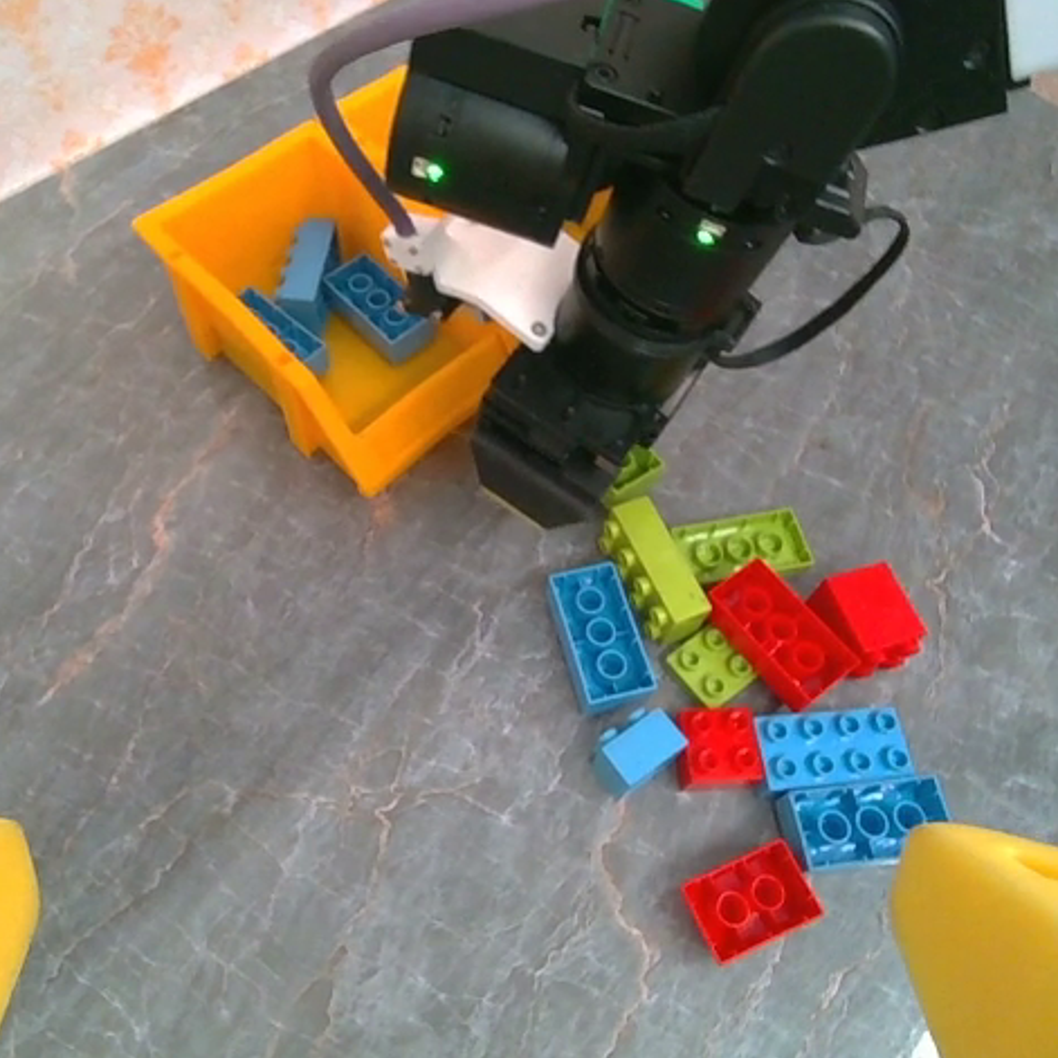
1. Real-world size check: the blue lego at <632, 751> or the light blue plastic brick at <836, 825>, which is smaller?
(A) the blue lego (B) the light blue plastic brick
A
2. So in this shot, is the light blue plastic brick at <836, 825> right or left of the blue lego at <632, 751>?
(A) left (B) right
B
